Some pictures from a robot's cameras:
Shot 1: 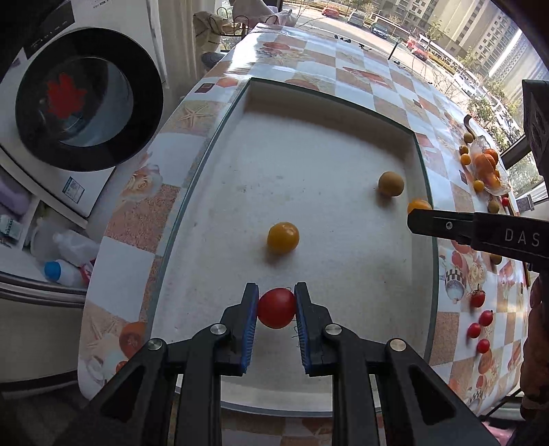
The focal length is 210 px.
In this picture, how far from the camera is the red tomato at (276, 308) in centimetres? 10.9
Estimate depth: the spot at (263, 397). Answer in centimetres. 11.7
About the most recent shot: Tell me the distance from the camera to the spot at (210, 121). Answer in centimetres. 20.3
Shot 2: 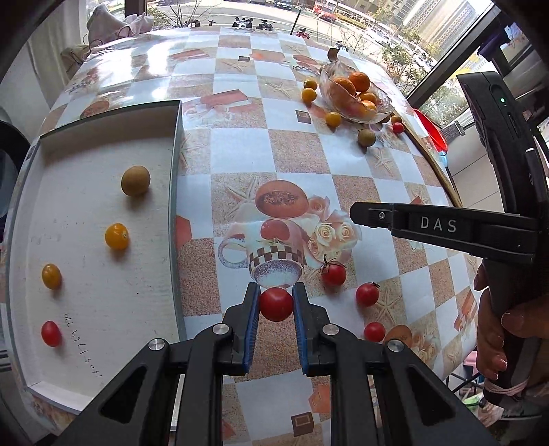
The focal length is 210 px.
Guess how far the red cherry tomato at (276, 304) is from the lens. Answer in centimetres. 10.3
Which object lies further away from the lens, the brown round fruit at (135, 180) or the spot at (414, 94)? spot at (414, 94)
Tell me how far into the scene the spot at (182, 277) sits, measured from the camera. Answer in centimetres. 15.9
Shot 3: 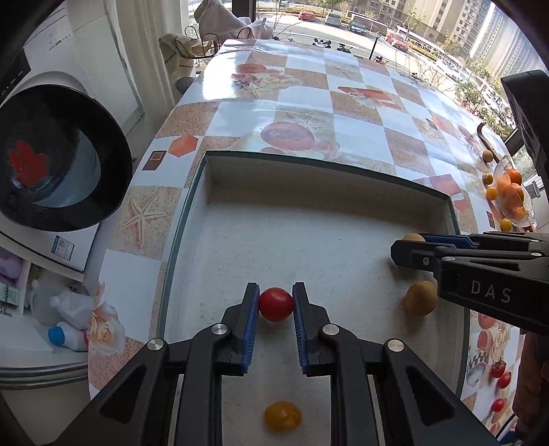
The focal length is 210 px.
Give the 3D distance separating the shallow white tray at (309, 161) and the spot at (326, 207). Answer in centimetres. 4.0
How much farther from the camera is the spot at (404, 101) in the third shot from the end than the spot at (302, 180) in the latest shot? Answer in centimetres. 13.1
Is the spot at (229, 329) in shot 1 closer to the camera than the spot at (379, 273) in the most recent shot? Yes.
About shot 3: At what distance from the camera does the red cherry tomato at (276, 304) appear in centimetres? 10.4
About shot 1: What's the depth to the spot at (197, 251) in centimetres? 15.6
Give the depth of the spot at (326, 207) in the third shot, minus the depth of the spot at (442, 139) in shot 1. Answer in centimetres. -10.8
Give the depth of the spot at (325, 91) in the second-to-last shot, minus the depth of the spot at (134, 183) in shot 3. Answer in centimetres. 8.7
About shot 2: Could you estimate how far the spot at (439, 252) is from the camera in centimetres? 25.0
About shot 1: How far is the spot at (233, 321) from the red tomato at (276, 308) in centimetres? 3.2
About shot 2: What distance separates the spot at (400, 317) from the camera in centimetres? 19.9
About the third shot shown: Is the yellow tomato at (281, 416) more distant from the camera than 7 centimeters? Yes.
